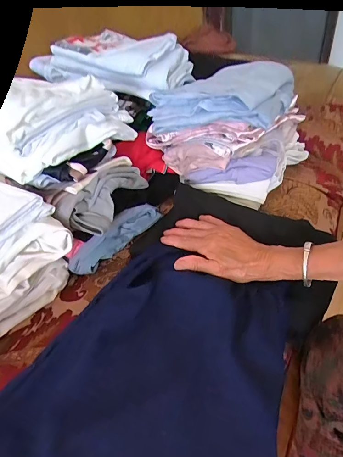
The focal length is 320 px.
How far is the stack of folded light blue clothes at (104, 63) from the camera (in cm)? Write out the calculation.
Endpoints: (30, 60), (192, 69)
True size ≈ 34.4 cm
Size in the image = √((192 − 30)² + (69 − 60)²) = 162 px
Distance from the camera = focal length × true size / size in the image = 320 × 34.4 / 162 = 68.0 cm
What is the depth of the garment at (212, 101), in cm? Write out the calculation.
Endpoints: (150, 98), (295, 94)
True size ≈ 28.5 cm
Size in the image = √((295 − 150)² + (98 − 94)²) = 145 px
Distance from the camera = focal length × true size / size in the image = 320 × 28.5 / 145 = 62.9 cm
